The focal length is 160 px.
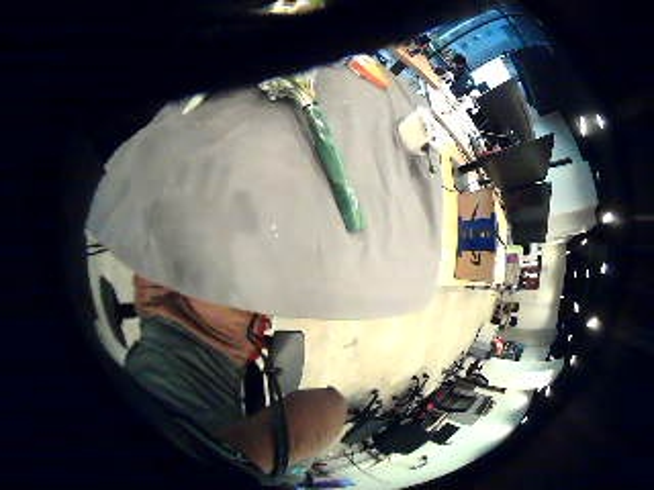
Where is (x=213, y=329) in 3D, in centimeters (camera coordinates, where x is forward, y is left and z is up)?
(27.6, 28.3, -26.0)

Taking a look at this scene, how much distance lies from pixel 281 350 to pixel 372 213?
381 millimetres

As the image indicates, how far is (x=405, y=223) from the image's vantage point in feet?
1.11

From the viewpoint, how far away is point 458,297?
1.73 meters

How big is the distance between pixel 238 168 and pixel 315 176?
122mm

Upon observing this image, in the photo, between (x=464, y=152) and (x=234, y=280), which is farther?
(x=464, y=152)

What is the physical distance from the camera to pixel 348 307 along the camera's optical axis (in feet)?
0.83

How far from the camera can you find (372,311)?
0.27 m

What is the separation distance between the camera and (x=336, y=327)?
1028 mm

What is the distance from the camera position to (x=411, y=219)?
1.148 ft

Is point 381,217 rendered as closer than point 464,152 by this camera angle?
Yes

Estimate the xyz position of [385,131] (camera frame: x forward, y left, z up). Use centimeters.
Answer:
(34.5, -13.7, 22.8)

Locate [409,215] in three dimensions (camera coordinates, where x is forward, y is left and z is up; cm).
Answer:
(34.8, -18.8, 1.9)

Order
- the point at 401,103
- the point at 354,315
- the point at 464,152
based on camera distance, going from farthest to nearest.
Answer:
the point at 464,152 → the point at 401,103 → the point at 354,315

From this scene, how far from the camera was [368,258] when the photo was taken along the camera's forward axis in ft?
0.93

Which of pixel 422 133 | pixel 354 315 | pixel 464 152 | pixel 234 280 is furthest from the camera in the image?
pixel 464 152

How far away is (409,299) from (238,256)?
36.1 centimetres

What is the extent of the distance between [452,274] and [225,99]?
0.84 metres

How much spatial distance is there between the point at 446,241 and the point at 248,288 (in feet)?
2.02

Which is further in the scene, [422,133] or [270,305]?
[422,133]

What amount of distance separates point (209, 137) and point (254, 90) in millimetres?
124

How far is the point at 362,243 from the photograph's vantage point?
0.923 feet

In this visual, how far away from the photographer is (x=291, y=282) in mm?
223
